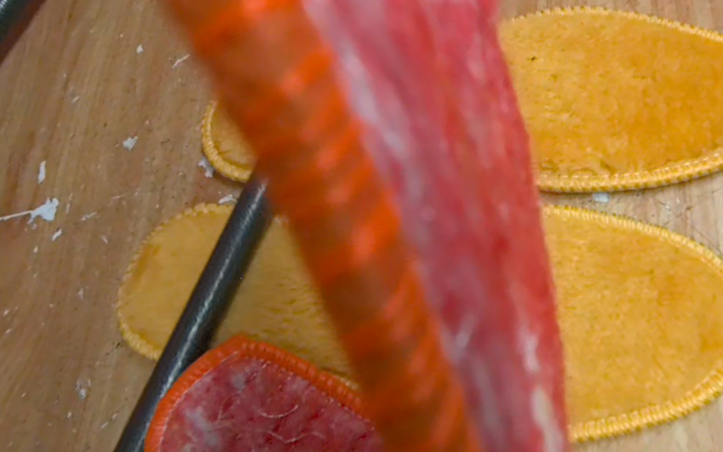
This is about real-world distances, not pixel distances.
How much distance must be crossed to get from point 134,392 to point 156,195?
0.258ft

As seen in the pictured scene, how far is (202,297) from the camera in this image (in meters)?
0.247

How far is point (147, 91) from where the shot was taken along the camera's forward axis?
1.016 ft

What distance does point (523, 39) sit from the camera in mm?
234

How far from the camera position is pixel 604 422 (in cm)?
17.7

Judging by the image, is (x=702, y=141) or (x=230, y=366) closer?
(x=702, y=141)

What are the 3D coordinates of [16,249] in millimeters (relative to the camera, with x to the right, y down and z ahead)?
(-143, 9, 304)

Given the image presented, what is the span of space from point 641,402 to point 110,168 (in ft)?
0.817

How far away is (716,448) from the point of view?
162mm

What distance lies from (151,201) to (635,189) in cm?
20.8

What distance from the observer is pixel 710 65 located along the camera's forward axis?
0.196m

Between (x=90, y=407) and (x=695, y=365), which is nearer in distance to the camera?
(x=695, y=365)

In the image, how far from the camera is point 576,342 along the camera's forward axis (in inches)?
7.40

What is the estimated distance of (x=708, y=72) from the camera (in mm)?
195

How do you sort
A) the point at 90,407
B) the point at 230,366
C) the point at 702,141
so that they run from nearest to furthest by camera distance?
the point at 702,141
the point at 230,366
the point at 90,407

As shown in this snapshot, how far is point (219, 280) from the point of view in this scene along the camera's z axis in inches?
9.75

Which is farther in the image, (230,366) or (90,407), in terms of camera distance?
(90,407)

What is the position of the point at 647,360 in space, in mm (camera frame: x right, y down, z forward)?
(94, 42, 175)

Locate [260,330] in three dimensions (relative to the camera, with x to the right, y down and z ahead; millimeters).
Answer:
(-35, 37, 238)

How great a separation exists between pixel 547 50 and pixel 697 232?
0.094 metres

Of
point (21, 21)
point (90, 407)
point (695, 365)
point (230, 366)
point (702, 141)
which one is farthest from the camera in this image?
point (21, 21)

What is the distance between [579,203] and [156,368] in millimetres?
170

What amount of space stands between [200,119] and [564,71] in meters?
0.167
